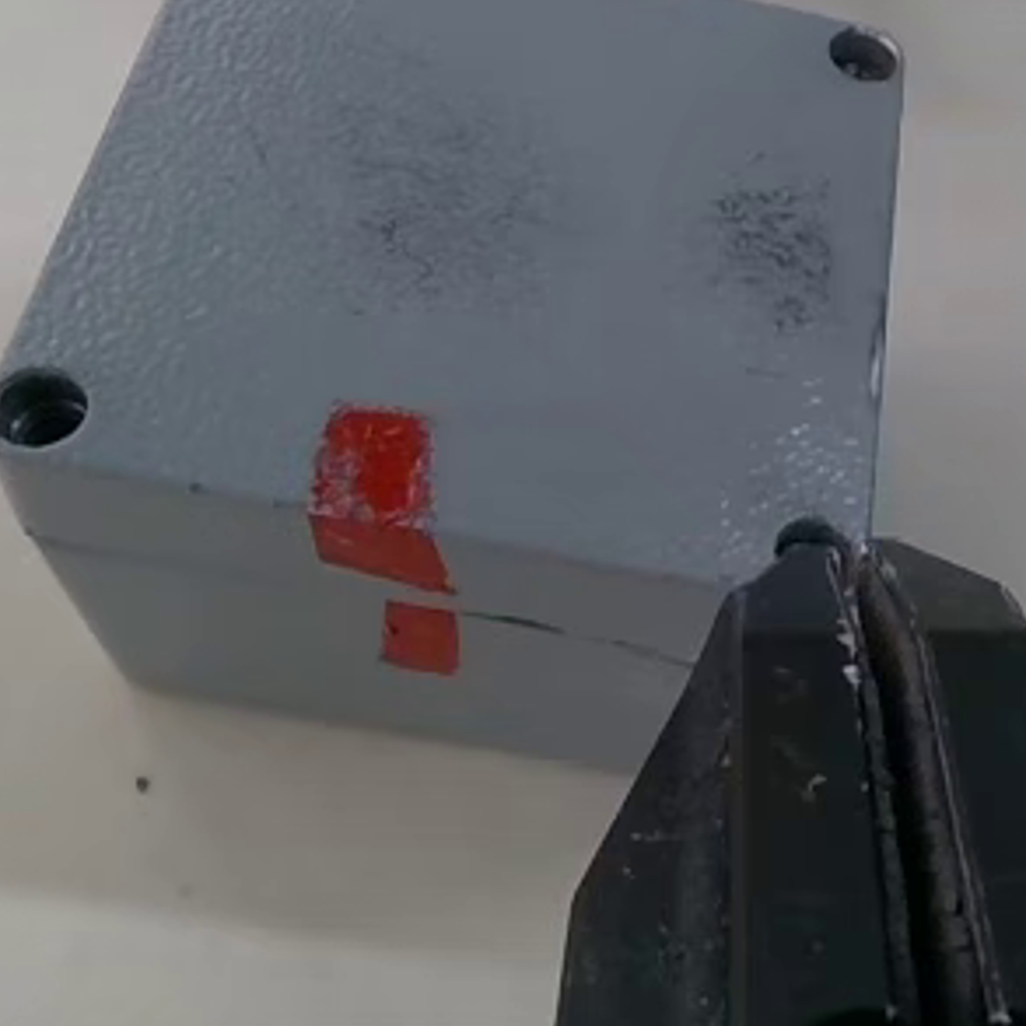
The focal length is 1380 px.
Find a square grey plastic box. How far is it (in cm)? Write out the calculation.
Position in the image: (446, 344)
Opposite edges: (51, 252), (874, 439)
Size in the image = √((874 − 51)² + (439 − 252)²) = 844 px
Real size ≈ 7.4 cm
Depth = focal length × real size / size in the image = 1380 × 7.4 / 844 = 12.1 cm
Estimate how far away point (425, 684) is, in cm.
14.1
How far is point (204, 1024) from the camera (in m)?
0.14
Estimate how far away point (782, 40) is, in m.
0.15
